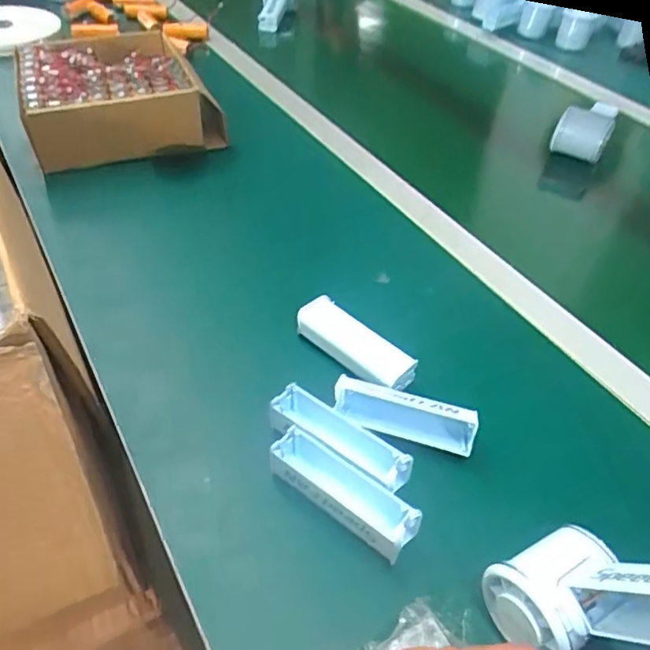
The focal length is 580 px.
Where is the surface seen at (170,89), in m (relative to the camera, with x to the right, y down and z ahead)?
(-0.168, -0.256, 0.634)

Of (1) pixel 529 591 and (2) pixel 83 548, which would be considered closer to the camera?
(1) pixel 529 591

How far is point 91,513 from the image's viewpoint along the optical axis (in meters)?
0.369

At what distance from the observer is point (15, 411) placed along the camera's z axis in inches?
13.53

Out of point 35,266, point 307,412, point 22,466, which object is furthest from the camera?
point 35,266

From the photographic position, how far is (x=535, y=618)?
298 mm

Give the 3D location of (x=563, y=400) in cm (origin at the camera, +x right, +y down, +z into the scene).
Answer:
(27.3, 8.6, 66.9)

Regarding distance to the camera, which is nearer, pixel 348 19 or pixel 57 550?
pixel 57 550

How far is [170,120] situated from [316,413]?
1.431 ft

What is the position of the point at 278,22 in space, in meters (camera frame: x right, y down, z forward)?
(-0.077, -0.507, 0.978)

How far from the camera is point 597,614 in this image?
11.48 inches

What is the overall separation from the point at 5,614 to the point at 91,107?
483 mm

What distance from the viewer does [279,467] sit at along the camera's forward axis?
383mm

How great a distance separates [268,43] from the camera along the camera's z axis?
103.5 cm

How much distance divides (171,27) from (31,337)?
2.301 feet

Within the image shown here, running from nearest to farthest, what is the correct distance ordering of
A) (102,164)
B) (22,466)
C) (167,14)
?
(22,466) → (102,164) → (167,14)

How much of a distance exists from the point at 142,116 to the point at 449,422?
1.574ft

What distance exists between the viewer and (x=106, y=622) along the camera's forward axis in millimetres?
633

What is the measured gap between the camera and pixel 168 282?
680 mm

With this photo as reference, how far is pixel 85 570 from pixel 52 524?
0.039 metres

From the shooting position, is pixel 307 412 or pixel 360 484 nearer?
pixel 360 484

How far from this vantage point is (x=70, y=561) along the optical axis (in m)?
0.364

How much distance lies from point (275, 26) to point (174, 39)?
206mm
